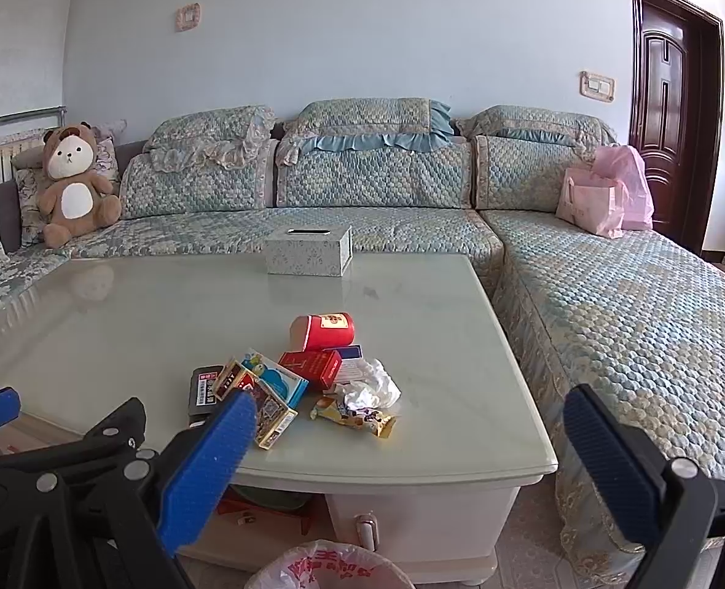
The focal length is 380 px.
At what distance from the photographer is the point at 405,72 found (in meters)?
1.788

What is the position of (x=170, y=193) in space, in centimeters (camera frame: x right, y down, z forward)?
(-100.9, -50.8, 173.0)

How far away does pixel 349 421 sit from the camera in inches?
17.20

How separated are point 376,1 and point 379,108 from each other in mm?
705

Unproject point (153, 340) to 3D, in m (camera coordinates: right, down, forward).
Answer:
(-0.392, 0.086, 0.623)

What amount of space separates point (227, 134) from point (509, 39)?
1627mm

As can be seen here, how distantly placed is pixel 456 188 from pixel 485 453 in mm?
1439

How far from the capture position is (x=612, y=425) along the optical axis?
81mm

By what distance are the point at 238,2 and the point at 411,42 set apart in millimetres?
1086

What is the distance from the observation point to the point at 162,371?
54.4 centimetres

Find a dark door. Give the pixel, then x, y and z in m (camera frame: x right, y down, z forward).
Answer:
[673, 118], at (2.278, -1.330, 1.871)

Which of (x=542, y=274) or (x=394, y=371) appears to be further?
(x=542, y=274)

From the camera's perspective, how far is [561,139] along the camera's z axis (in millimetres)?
1580

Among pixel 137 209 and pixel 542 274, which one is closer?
pixel 542 274

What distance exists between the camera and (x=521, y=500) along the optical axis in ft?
2.482

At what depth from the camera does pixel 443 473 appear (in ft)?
1.228

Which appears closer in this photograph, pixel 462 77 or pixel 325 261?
pixel 325 261

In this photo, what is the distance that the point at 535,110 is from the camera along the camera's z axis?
64.10 inches
